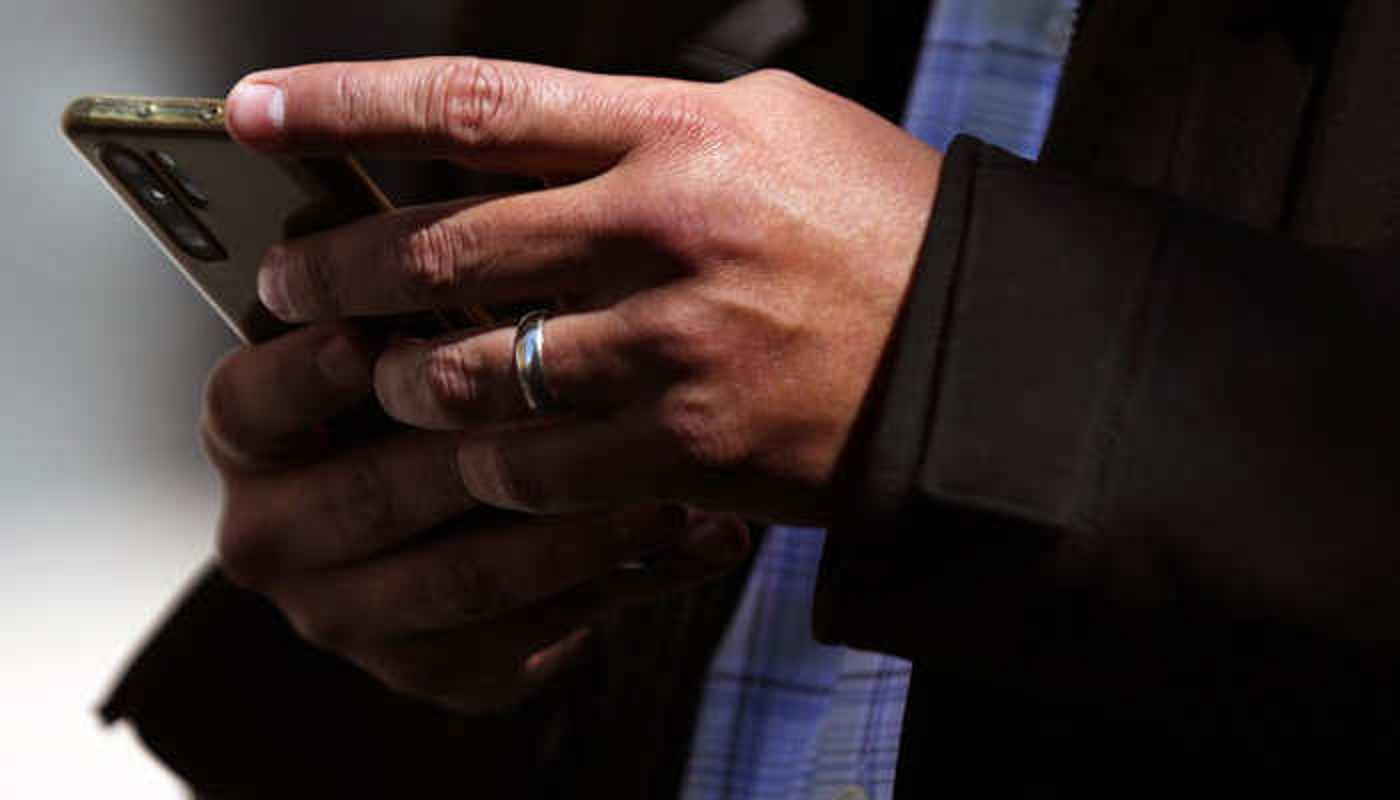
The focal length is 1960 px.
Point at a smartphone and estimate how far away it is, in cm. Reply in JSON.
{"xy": [227, 201], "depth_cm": 46.4}
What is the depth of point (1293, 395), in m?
0.398
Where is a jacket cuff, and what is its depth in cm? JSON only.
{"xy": [995, 417], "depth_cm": 40.1}
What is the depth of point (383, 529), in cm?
51.1
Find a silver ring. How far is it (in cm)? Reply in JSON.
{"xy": [535, 367], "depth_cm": 43.0}
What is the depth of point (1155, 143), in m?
0.477
